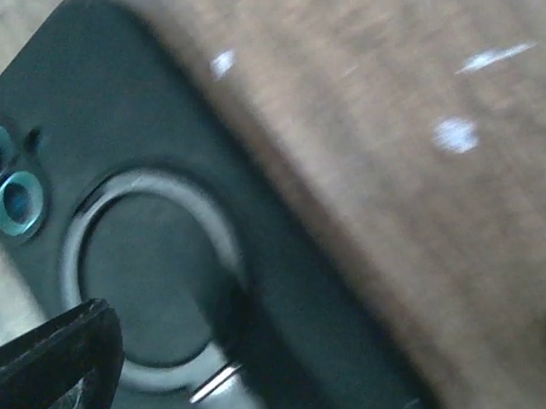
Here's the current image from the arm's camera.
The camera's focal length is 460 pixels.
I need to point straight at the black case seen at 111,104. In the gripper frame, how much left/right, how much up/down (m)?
Left 0.060m and up 0.034m

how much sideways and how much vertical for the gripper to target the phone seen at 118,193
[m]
Left 0.057m and up 0.014m

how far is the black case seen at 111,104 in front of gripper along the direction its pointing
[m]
Roughly 0.044m

